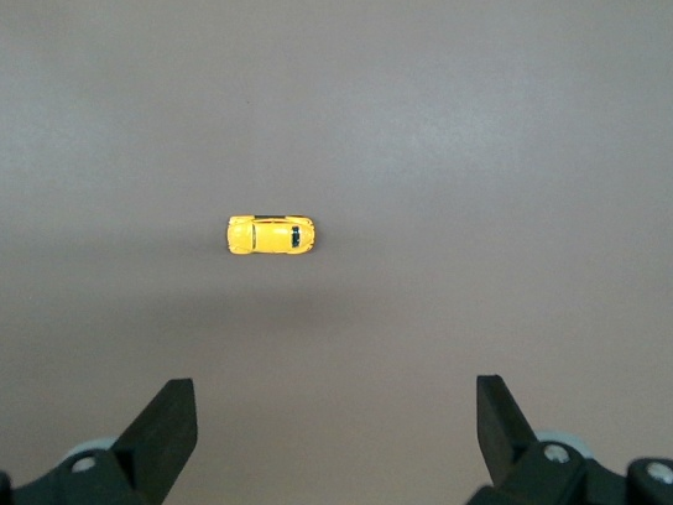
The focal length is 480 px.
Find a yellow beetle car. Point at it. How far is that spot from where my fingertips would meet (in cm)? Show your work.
Where the fingertips would meet: at (337, 384), depth ~ 16.4 cm
Yellow beetle car: at (255, 233), depth ~ 57.1 cm
Ahead = object depth - fingertip depth = 57.1 - 16.4 = 40.7 cm
Right of the fingertips ~ -12.5 cm
Down from the fingertips ~ -3.2 cm
Distance = sqrt(ahead**2 + right**2 + down**2) = sqrt(40.7**2 + (-12.5)**2 + (-3.2)**2) = 42.7 cm
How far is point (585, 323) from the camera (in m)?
0.615
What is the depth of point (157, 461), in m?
0.123
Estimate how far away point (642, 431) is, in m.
0.625
